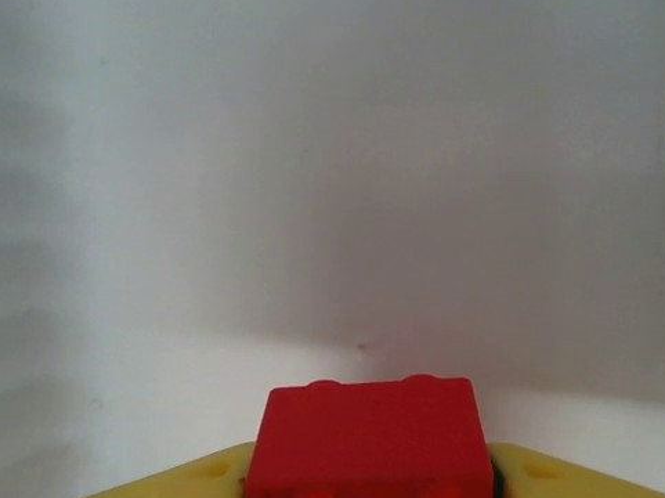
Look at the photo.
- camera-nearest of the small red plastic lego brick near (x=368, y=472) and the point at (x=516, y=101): small red plastic lego brick near (x=368, y=472)
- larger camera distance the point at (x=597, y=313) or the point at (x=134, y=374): point at (x=134, y=374)
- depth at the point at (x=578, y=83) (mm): 100
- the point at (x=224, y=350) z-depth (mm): 121
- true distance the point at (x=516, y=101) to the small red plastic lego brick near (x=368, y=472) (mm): 73
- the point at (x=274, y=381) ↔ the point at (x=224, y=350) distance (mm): 13
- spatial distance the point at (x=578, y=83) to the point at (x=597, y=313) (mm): 44
